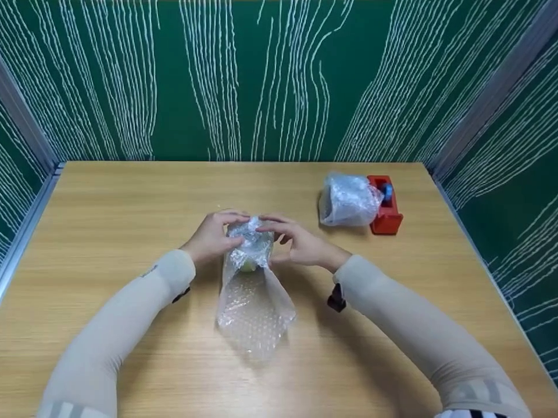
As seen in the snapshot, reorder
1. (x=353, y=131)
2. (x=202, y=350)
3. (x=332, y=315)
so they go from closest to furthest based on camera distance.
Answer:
(x=202, y=350) < (x=332, y=315) < (x=353, y=131)

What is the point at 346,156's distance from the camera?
3.255ft

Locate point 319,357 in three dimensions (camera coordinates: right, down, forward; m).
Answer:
(0.076, 0.290, 0.617)

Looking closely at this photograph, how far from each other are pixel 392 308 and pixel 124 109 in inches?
29.90

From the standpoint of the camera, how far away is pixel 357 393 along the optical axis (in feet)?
1.920

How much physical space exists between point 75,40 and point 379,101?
2.455 feet

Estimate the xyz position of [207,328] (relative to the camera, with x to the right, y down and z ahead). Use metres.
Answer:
(-0.145, 0.245, 0.610)

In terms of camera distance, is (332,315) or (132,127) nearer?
(332,315)

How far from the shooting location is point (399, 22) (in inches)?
27.68

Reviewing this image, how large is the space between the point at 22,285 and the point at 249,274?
51.7 centimetres

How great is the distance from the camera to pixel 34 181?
0.817 meters

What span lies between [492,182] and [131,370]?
37.73 inches

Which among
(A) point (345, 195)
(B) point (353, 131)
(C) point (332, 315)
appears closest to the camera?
(C) point (332, 315)

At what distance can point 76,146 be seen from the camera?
2.743 ft

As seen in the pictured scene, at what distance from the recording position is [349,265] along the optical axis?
1.812ft

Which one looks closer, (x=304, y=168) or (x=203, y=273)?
(x=203, y=273)

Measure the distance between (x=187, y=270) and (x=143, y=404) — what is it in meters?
0.246

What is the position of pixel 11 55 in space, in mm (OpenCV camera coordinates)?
(-614, -355, 623)

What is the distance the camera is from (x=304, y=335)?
25.17 inches

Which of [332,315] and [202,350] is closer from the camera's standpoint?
[202,350]

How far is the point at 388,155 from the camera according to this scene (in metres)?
1.018

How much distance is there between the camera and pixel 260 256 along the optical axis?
1.945 ft

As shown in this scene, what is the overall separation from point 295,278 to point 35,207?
0.745 m
